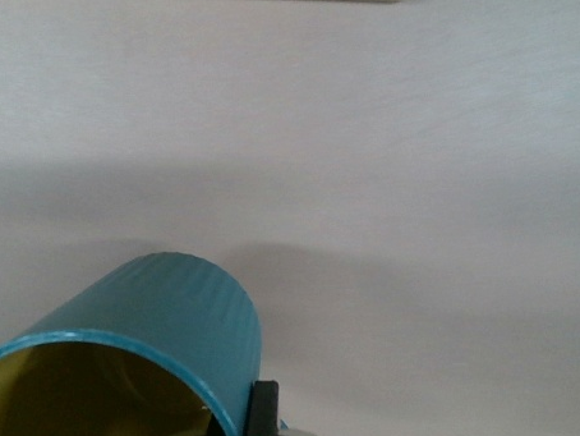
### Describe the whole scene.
A blue cup with a yellowish inside is at the lower left, partly cut off by the edge of the photo, with a small black part beside it. The rest of the view is mostly a plain pale grey surface with soft shadows. A thin sliver of a brownish object shows at the top edge.

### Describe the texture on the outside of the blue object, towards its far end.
Fine parallel ridges

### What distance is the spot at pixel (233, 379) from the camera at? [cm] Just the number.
14.5

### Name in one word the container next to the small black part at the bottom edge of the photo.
Cup

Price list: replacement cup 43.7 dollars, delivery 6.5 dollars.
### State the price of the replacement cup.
The replacement cup costs 43.7 dollars.

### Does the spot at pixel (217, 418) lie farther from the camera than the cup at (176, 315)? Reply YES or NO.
NO.

